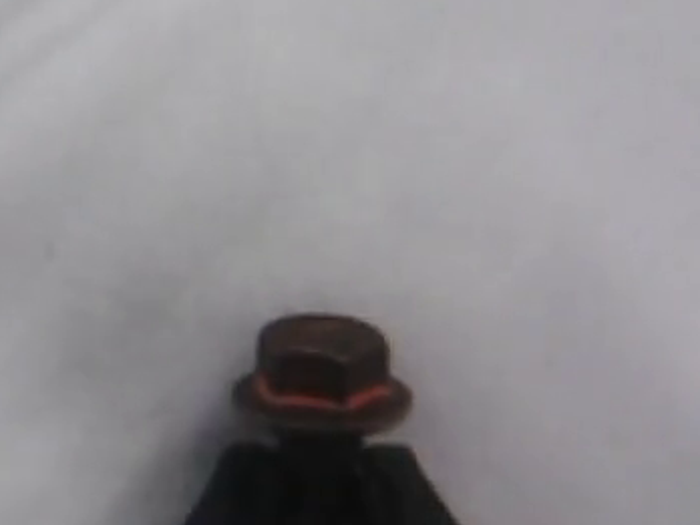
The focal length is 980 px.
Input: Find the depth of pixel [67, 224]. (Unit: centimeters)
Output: Approximately 11.0 centimeters.
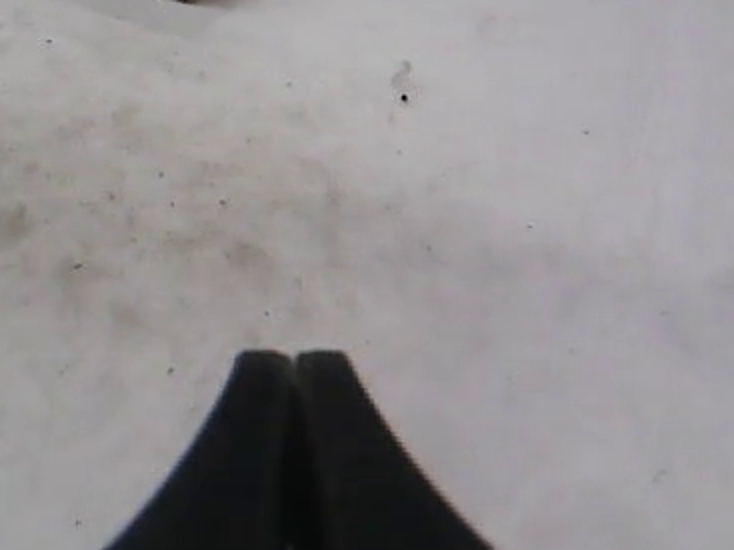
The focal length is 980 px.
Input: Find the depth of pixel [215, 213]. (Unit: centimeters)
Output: Approximately 33.4 centimeters.
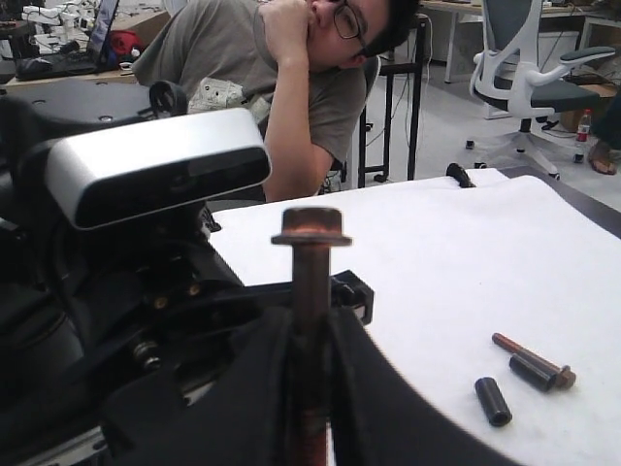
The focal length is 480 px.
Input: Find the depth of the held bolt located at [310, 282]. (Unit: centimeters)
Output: Approximately 10.4 centimeters.
